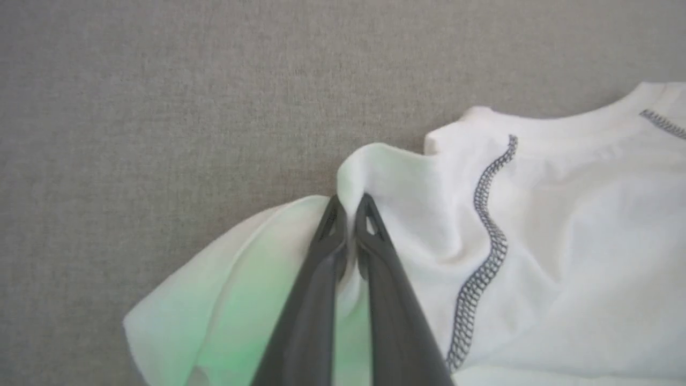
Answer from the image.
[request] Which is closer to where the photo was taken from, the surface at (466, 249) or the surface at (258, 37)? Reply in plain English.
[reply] From the camera's viewpoint, the closer of the surface at (466, 249) and the surface at (258, 37) is the surface at (466, 249).
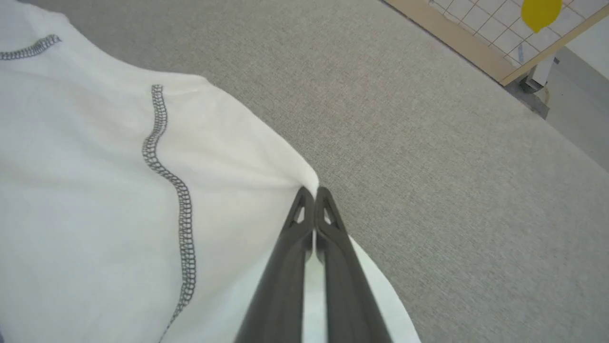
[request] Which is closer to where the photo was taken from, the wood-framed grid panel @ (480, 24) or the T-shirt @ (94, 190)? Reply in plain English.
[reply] From the camera's viewpoint, the closer of the wood-framed grid panel @ (480, 24) and the T-shirt @ (94, 190) is the T-shirt.
